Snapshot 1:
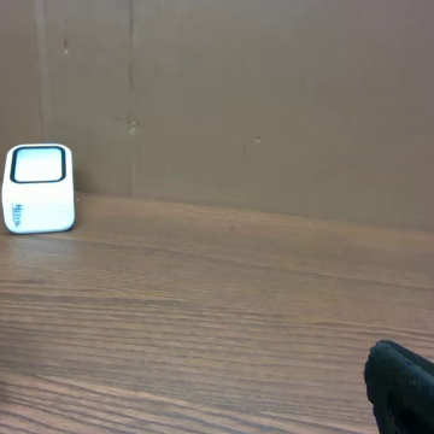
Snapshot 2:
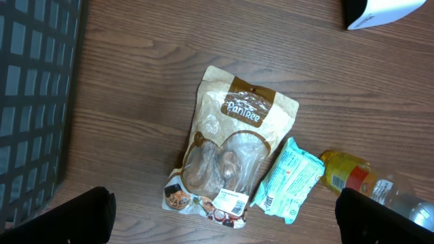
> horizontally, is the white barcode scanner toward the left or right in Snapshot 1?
left
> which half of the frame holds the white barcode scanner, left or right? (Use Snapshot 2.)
right
